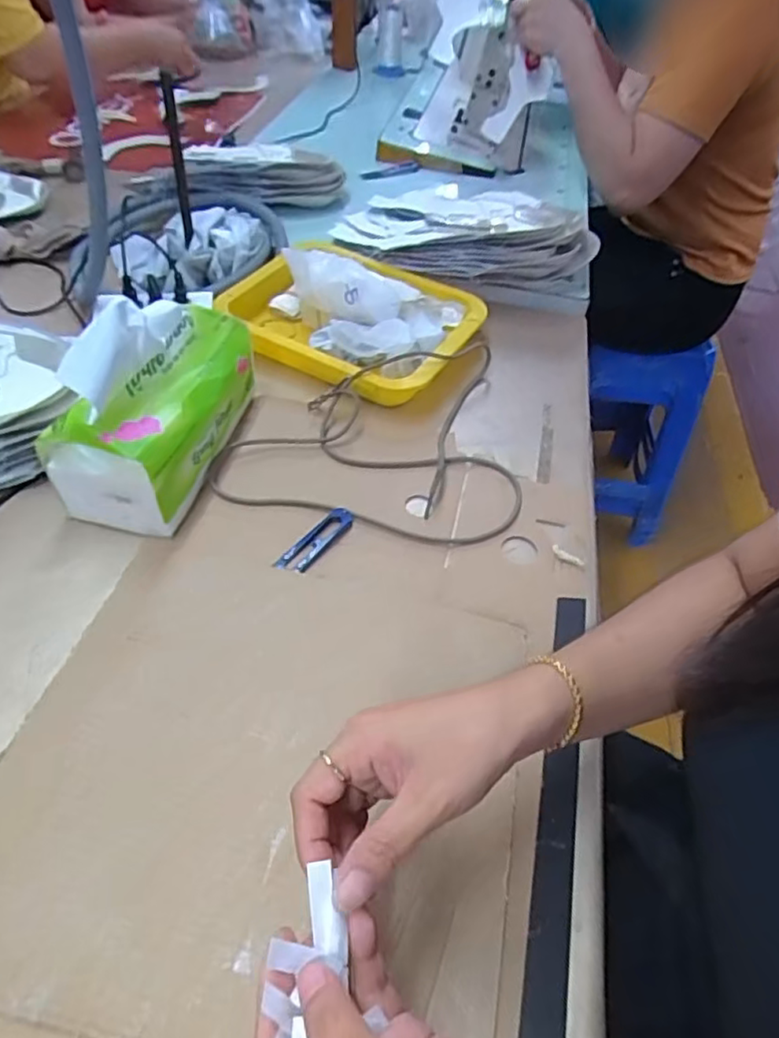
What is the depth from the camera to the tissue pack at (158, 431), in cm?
51.9
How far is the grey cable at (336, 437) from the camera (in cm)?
59.8
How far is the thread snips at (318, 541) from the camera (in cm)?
51.5
